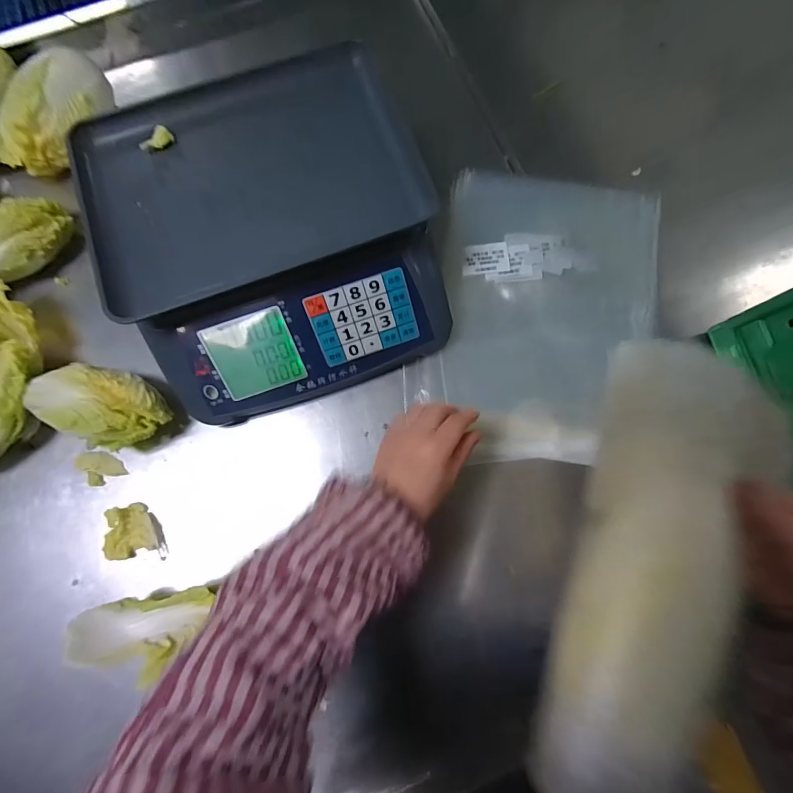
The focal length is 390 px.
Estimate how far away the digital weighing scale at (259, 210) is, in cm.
45.3
